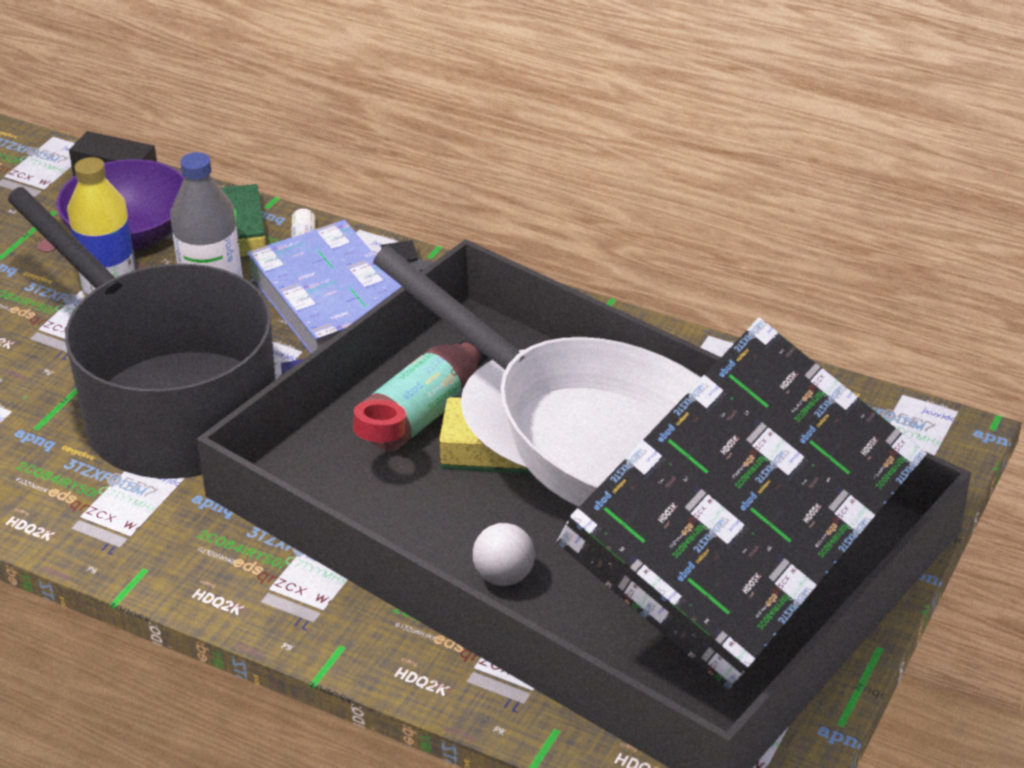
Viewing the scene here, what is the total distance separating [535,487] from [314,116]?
95.4 centimetres

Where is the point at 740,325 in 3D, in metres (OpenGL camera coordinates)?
(0.292, 0.075, -2.632)

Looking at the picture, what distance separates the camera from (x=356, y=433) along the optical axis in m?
1.958

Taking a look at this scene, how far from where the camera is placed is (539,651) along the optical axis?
1757 mm

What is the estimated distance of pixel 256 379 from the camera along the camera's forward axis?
199.0 centimetres

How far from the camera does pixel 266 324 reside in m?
2.045

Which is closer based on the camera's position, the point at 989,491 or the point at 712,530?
the point at 712,530

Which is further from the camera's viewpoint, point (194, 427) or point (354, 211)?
point (354, 211)

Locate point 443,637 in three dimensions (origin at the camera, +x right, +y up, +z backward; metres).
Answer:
(-0.061, -0.227, -1.842)

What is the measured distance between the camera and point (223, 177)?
2925mm

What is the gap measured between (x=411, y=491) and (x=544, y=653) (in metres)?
0.290

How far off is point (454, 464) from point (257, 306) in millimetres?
259

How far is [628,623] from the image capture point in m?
1.848

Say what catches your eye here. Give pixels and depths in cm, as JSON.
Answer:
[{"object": "book", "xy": [320, 281], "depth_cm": 219.3}, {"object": "box", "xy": [740, 501], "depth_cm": 175.0}]

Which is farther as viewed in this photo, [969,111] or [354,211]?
[354,211]

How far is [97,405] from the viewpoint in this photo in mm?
1972

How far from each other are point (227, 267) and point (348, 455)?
0.253m

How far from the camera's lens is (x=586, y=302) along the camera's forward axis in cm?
209.5
